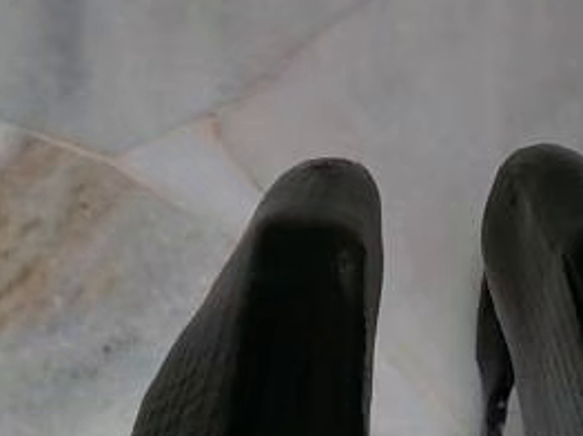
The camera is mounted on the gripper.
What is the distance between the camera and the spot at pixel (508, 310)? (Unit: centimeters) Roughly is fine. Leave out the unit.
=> 9
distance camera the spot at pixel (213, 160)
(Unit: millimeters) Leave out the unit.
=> 718
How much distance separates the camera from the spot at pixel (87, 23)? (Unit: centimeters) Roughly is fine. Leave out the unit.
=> 74
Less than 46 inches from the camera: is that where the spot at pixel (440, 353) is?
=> Yes
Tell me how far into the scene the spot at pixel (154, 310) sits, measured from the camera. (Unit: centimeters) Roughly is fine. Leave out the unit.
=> 73
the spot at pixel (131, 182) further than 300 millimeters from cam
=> Yes
